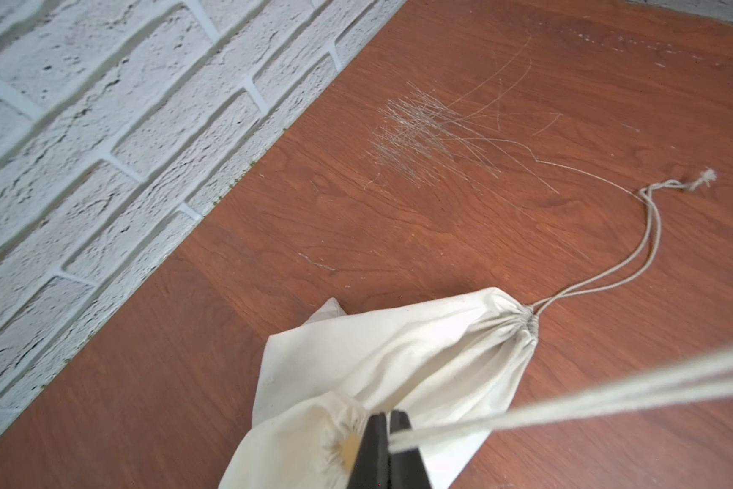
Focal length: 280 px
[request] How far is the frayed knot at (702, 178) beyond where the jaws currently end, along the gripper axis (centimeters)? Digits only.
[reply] 21.3
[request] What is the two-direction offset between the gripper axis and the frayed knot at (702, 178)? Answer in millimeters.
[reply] right by 300, up by 32
